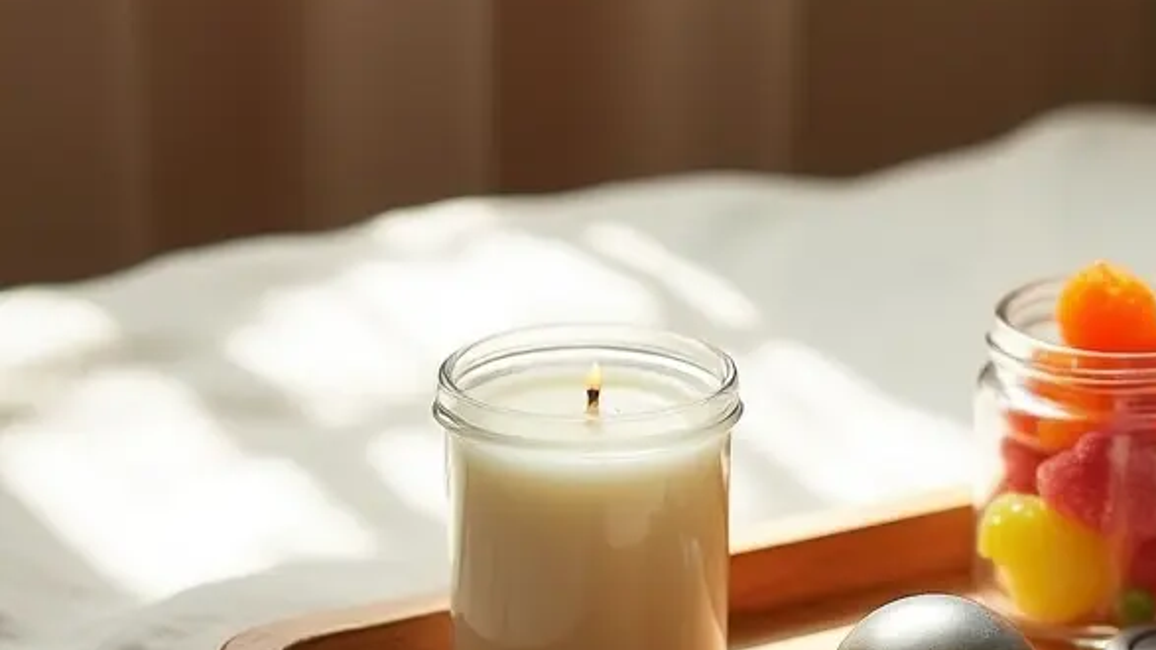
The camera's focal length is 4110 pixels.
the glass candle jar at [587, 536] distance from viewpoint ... 90 centimetres.
